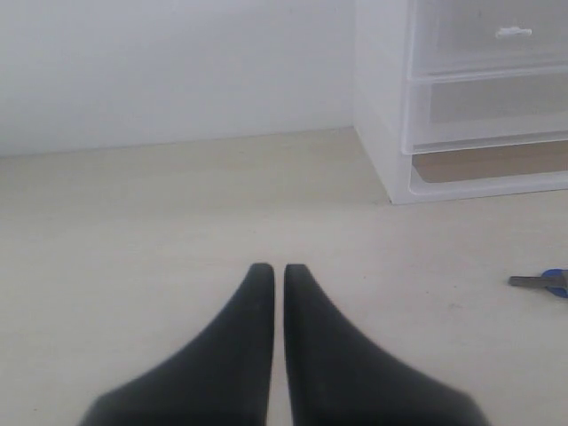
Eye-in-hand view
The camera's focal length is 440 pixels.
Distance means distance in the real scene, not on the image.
If I drew a straight line from the spot at pixel (x=129, y=318) to the spot at pixel (x=152, y=35), how long would it be?
Answer:
It comes to 36.8 centimetres.
Between the spot at pixel (x=397, y=340) and the spot at pixel (x=308, y=230), how far is it?
Answer:
About 15.5 centimetres.
Could you estimate how far the spot at pixel (x=173, y=126) is from the camera?
Answer:
I'd estimate 63.5 centimetres.
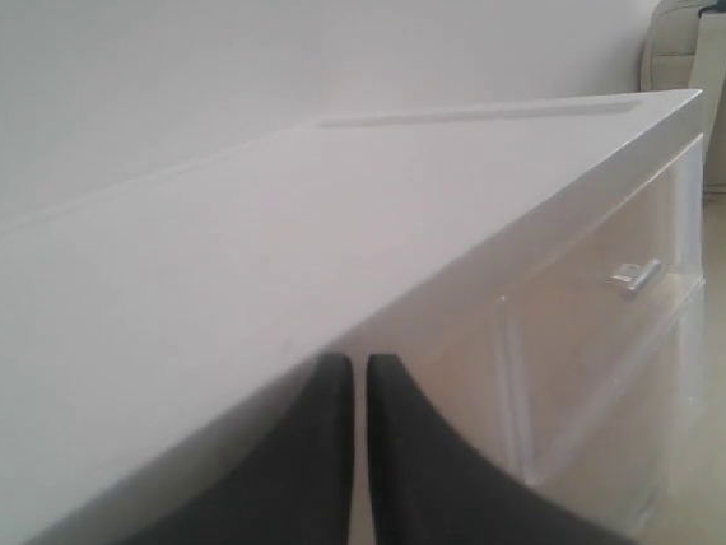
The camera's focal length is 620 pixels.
If I drew a straight line from the spot at pixel (x=153, y=103) to the spot at pixel (x=666, y=525), how long would it be?
Answer:
It comes to 36.8 centimetres.
Between the spot at pixel (x=297, y=526) and the spot at pixel (x=185, y=105), how far is it?
Answer:
About 32.0 centimetres.
Could you estimate how far the spot at pixel (x=153, y=103) is from the camera?
Answer:
I'd estimate 33.1 centimetres.
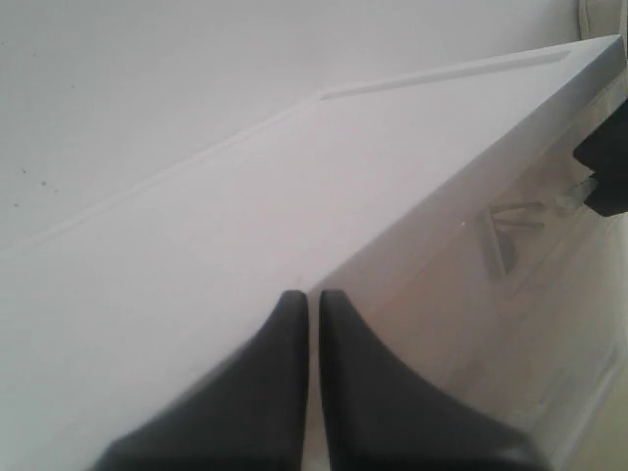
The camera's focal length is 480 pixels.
If I drew a straight line from the spot at pixel (x=170, y=50) to the spot at pixel (x=426, y=202), how long would it be?
Answer:
It comes to 24.0 centimetres.
Between the spot at pixel (x=509, y=168) and the spot at pixel (x=162, y=169), how far is it?
Answer:
About 23.1 centimetres.
Could you estimate how far the spot at pixel (x=426, y=202) is from the camera?
Answer:
I'd estimate 16.7 centimetres.
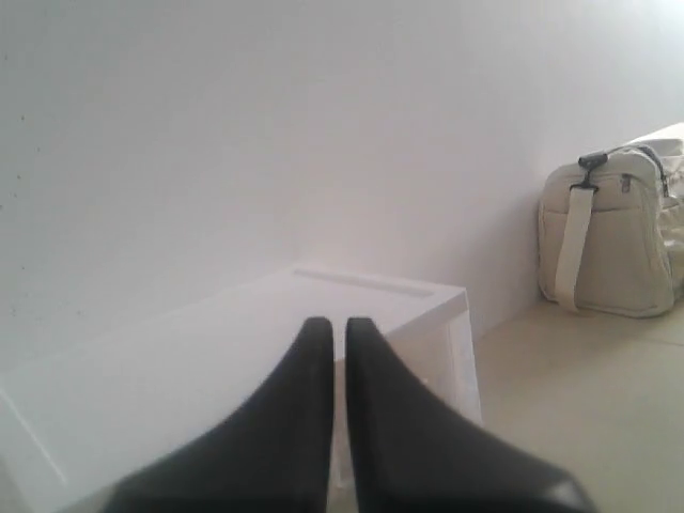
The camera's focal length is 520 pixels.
If I drew a straight line from the spot at pixel (x=388, y=408) to the spot at pixel (x=516, y=348), how long would it be?
Answer:
It comes to 87.7 centimetres.
Between the spot at pixel (x=553, y=95) and the spot at pixel (x=413, y=181), how far is it?
Answer:
About 43.2 centimetres.
Could you estimate how far the spot at pixel (x=430, y=339) is from the camera?
Answer:
I'd estimate 45.6 centimetres.
